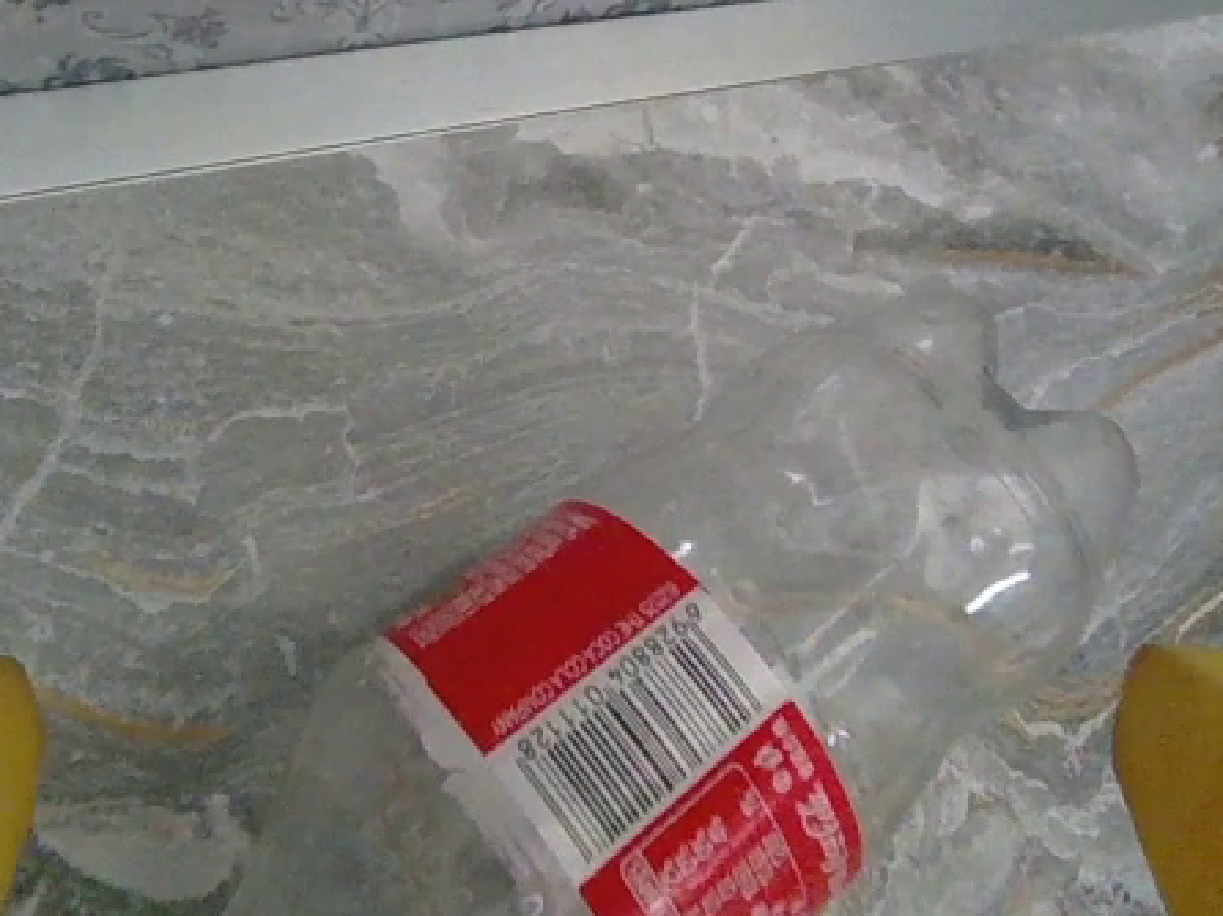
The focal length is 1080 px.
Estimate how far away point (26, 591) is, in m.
0.159
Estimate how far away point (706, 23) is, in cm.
23.3
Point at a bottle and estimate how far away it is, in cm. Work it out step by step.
Pixel: (813, 588)
Edges: (535, 524), (819, 911)
Size in the image = √((819 - 535)² + (911 - 524)²) = 480 px
Real size ≈ 5.6 cm
Distance = focal length · real size / size in the image = 1080 · 5.6 / 480 = 12.6 cm
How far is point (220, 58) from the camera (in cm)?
20.5
